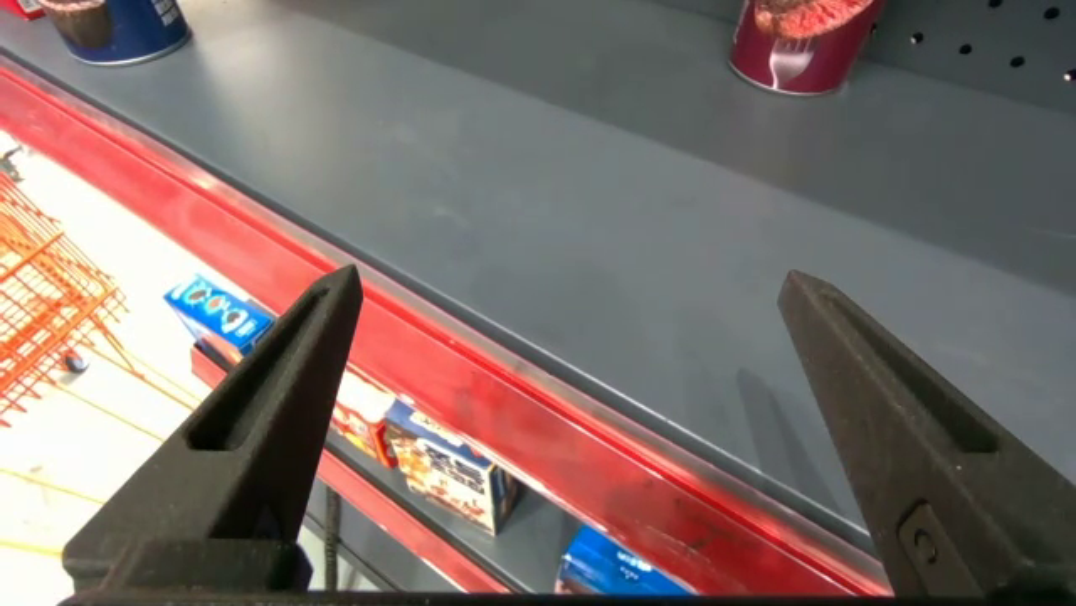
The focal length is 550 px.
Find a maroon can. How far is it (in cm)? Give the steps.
Location: (799, 42)
Endpoints: (732, 47), (861, 47)
Size in the image = 861 - 732 = 129 px
True size: about 7.0 cm
Depth = focal length * true size / size in the image = 550 * 7.0 / 129 = 29.8 cm
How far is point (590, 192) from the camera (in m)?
0.274
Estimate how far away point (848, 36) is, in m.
0.300
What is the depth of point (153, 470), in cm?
7.1
